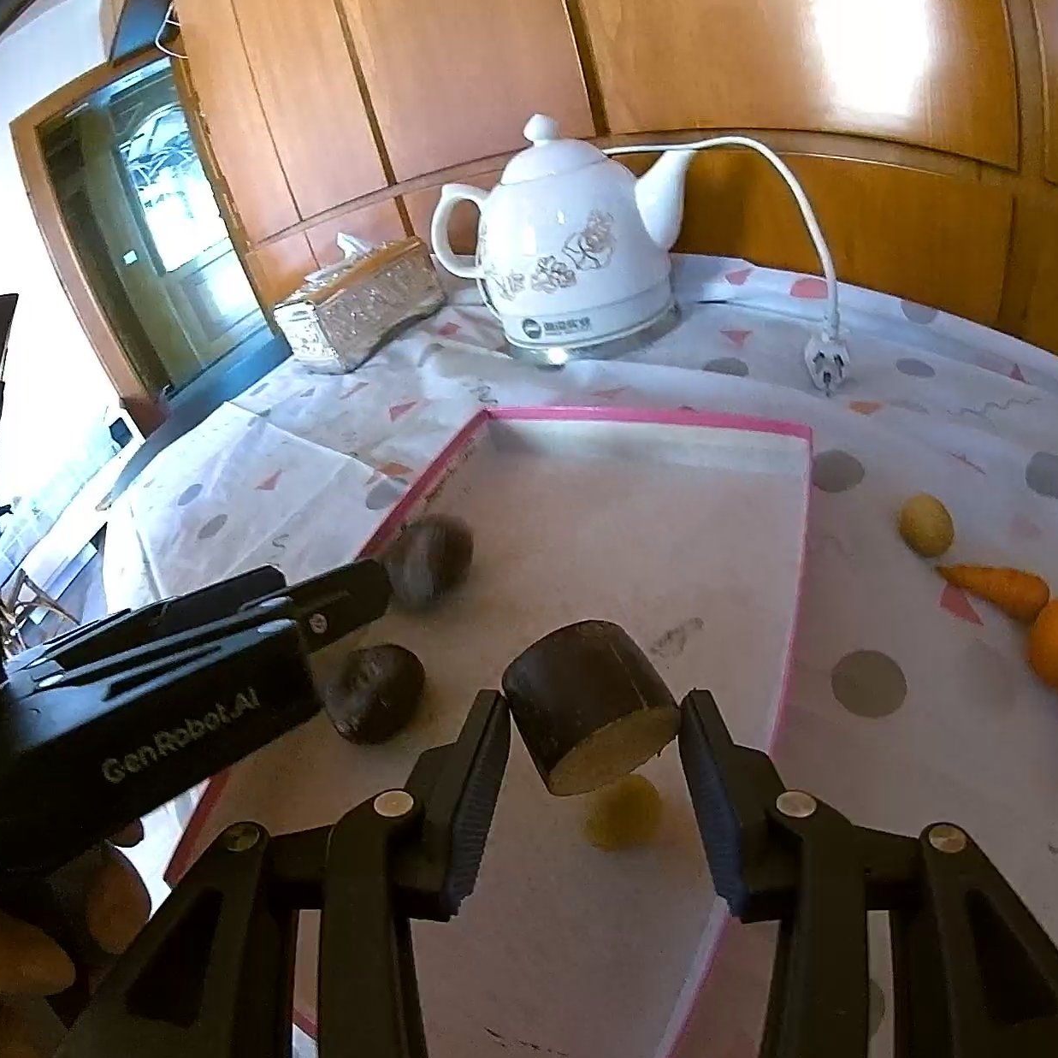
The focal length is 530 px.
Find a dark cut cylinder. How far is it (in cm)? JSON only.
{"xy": [592, 708], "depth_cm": 10.2}
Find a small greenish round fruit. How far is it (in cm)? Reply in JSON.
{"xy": [925, 519], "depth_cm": 19.9}
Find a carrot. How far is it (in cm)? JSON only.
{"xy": [1019, 593], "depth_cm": 17.0}
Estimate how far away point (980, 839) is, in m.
0.125
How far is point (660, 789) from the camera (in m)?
0.162
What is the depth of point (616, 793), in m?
0.146
